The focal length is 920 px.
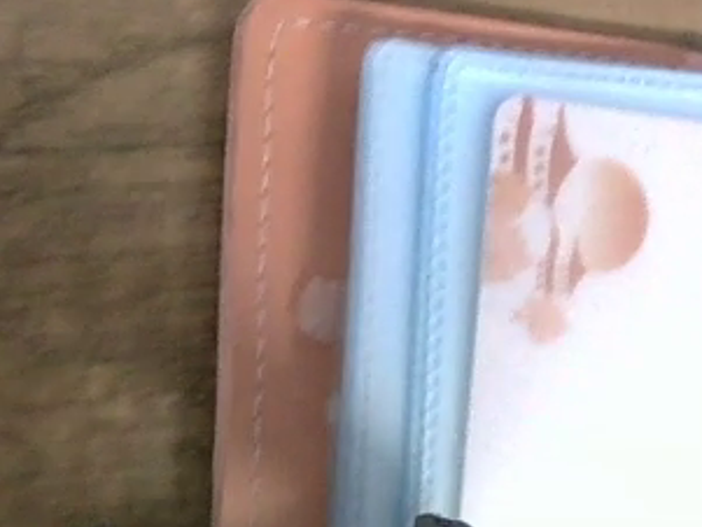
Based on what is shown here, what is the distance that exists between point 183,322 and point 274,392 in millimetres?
13

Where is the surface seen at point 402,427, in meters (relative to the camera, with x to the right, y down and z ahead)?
(0.005, 0.017, 0.098)

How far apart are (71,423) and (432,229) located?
44 mm

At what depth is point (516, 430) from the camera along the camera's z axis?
10.3 centimetres

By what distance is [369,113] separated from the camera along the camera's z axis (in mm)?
96

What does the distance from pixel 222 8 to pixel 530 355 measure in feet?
0.168

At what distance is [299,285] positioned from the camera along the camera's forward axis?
0.097 metres

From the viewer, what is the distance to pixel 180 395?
3.94 inches

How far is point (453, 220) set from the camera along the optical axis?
99 millimetres

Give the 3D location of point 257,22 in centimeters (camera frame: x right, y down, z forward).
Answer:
(-1.0, -2.6, 9.7)

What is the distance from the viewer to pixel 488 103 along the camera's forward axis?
0.329 feet

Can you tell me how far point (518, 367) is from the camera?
10.2cm

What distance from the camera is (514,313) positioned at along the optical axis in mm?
102

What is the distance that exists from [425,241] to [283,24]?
2.8cm

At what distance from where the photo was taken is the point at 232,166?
98mm

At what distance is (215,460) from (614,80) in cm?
6.2

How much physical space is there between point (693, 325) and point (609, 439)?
0.055 ft

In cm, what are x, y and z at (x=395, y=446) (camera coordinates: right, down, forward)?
(0.4, 1.9, 9.8)
